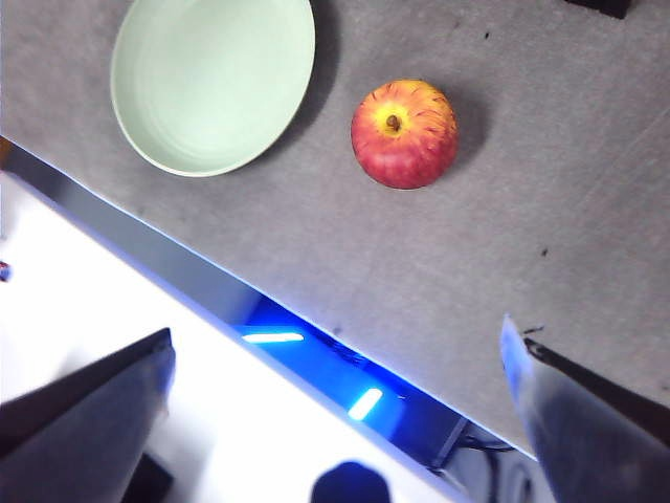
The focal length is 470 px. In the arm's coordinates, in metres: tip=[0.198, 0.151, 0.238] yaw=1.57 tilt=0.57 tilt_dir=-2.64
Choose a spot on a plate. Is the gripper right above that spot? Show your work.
Plate: pixel (211, 79)
Going straight down, the gripper lands at: (431, 322)
Error right in the image: about -0.189 m
Error up in the image: about 0.211 m
Image right, in the arm's axes = (cos(yaw), sin(yaw)) = (cos(1.57), sin(1.57)) = (0.001, 1.000)
Image up, in the arm's axes = (-sin(yaw), cos(yaw)) = (-1.000, 0.001)
Move = error right * image right + error up * image up = -0.189 * (0.001, 1.000) + 0.211 * (-1.000, 0.001) = (-0.211, -0.189) m
New position = tip + move = (0.198, 0.151) + (-0.211, -0.189) = (-0.013, -0.038) m
Distance to move = sqrt((-0.211)^2 + (-0.189)^2) = 0.283 m
Lined up (within 0.02 m)? 0.283 >= 0.02, so no
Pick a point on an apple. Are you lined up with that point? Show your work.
Apple: pixel (403, 132)
Going straight down, the gripper lands at: (431, 322)
Error right in the image: about -0.009 m
Error up in the image: about 0.123 m
Image right, in the arm's axes = (cos(yaw), sin(yaw)) = (cos(1.57), sin(1.57)) = (0.001, 1.000)
Image up, in the arm's axes = (-sin(yaw), cos(yaw)) = (-1.000, 0.001)
Move = error right * image right + error up * image up = -0.009 * (0.001, 1.000) + 0.123 * (-1.000, 0.001) = (-0.123, -0.009) m
New position = tip + move = (0.198, 0.151) + (-0.123, -0.009) = (0.075, 0.142) m
Distance to move = sqrt((-0.123)^2 + (-0.009)^2) = 0.123 m
Lined up (within 0.02 m)? 0.123 >= 0.02, so no
